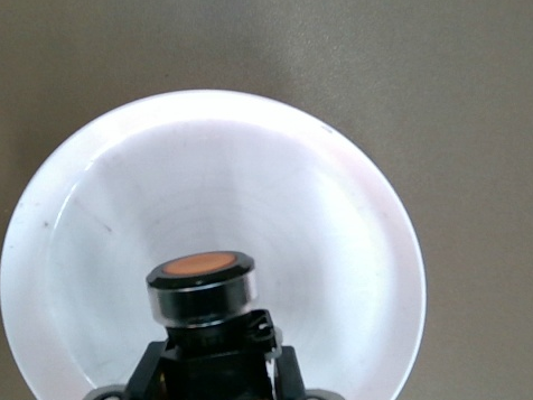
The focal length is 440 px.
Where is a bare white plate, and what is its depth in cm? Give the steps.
Pixel: (185, 171)
Endpoints: (4, 251), (420, 255)
Size in the image = sqrt((420 - 4)**2 + (255 - 251)**2) = 416 px
Real size ~ 18.0 cm
Distance from the camera = focal length * real size / size in the image = 440 * 18.0 / 416 = 19.0 cm
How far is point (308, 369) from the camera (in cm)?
20.9
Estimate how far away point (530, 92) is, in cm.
18.7
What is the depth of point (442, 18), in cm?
18.1
